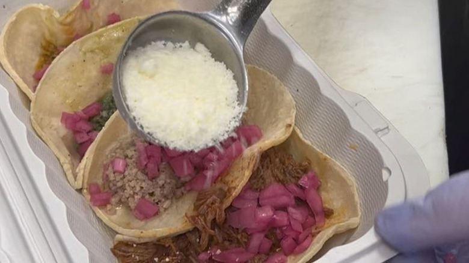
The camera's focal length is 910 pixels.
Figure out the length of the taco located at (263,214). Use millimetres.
Approximately 106 millimetres

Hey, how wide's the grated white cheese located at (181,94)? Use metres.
Approximately 0.054 metres

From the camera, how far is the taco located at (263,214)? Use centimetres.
Approximately 38.9 centimetres

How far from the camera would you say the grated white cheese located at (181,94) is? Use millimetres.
Approximately 379 millimetres

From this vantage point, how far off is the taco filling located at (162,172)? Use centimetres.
Approximately 39.9 centimetres

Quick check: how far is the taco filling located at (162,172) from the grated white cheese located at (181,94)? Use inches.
Approximately 1.6 inches

